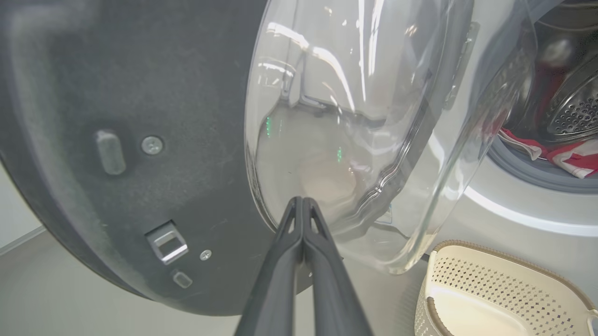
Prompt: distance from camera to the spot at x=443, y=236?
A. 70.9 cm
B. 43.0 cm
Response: B.

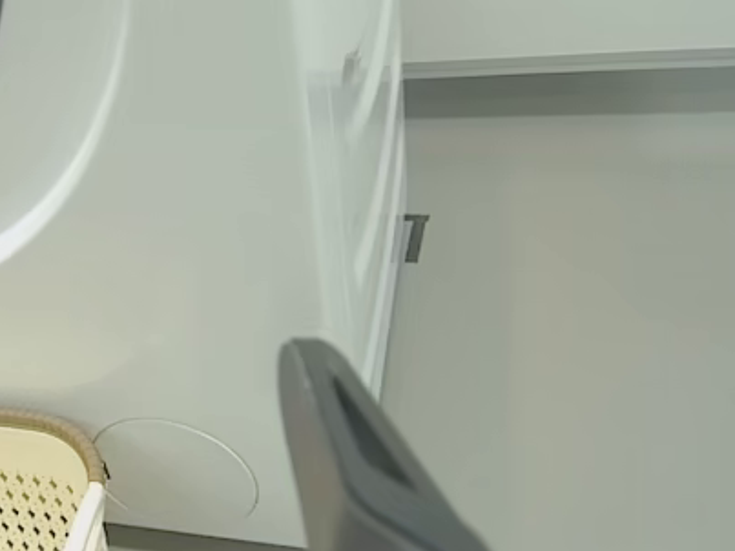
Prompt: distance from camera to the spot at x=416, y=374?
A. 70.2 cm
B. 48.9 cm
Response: A.

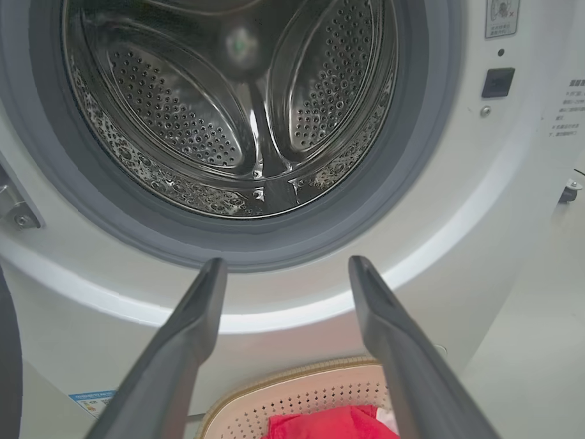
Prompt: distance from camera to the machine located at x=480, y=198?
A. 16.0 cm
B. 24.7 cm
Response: B.

